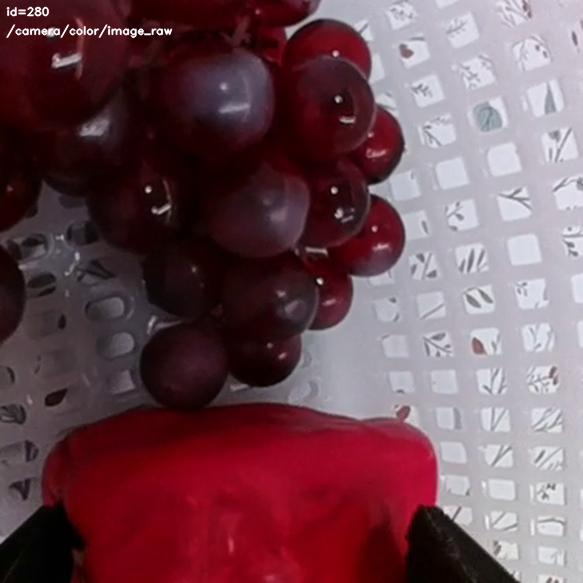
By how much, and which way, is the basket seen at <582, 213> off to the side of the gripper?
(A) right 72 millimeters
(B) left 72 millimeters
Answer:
A
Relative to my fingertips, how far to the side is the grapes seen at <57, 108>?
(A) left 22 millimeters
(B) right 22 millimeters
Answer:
A
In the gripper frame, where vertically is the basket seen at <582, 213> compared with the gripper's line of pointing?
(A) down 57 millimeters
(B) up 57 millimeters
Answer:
B
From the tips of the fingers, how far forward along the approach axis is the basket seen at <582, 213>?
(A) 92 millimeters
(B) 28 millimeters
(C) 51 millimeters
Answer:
B
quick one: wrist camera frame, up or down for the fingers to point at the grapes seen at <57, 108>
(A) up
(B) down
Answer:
A
